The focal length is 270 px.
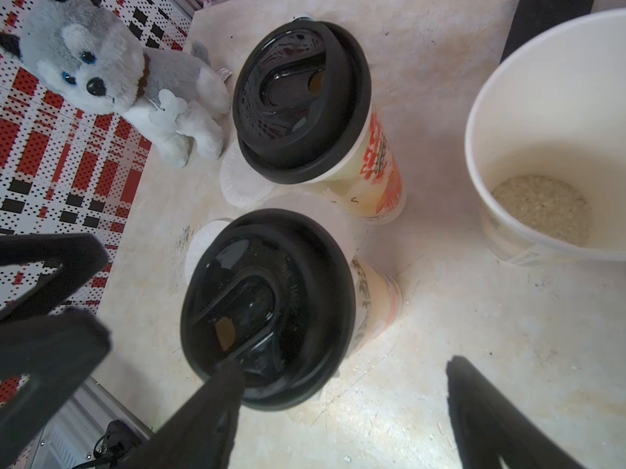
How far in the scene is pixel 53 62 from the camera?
325 millimetres

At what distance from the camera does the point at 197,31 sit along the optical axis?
584mm

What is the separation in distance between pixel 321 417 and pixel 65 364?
26.7 centimetres

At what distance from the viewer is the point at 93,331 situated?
85 millimetres

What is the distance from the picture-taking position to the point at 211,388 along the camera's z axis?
82 millimetres

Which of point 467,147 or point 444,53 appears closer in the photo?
point 467,147

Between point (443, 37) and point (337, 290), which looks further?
point (443, 37)

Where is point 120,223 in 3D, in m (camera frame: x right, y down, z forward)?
(-0.391, -0.022, 0.597)

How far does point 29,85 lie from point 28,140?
80 mm

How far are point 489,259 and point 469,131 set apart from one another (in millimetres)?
175

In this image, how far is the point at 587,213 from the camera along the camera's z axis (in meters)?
0.158

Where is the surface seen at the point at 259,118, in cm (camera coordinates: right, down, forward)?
(-2.9, -6.2, 15.5)

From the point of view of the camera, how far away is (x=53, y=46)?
1.040 ft

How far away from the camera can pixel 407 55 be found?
12.63 inches

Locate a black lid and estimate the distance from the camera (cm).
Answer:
(267, 306), 12.5 cm

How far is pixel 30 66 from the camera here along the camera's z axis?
1.093 feet

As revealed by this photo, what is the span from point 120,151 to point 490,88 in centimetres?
65.7

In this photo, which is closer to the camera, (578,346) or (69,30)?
(578,346)
